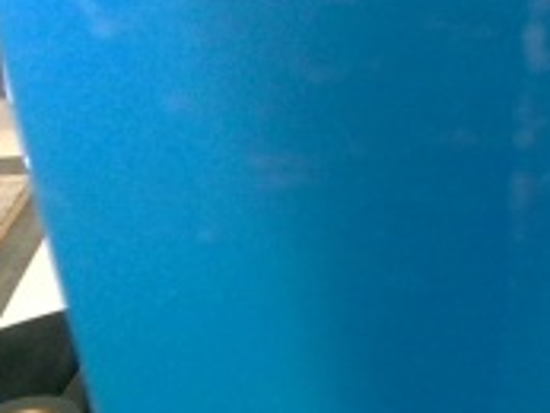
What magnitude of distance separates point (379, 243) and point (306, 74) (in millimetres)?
11

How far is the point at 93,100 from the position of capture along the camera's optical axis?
0.145 ft

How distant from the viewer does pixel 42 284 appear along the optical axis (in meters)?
1.43

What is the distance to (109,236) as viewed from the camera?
0.161 ft

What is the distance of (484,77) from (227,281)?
2.1cm

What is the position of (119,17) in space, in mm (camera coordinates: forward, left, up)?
(41, 9, 11)

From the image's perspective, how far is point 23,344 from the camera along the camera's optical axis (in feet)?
1.27

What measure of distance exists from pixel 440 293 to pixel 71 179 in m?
0.03

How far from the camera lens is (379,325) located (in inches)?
1.80

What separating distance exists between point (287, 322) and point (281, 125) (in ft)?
0.04

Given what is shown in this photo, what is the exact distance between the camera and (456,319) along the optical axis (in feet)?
0.15

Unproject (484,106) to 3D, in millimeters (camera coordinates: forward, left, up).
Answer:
(39, -12, 6)

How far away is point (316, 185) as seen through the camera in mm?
42

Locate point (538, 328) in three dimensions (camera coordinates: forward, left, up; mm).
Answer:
(45, -18, -8)

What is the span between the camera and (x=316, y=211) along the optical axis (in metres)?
0.04

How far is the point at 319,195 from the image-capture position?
4.3 centimetres
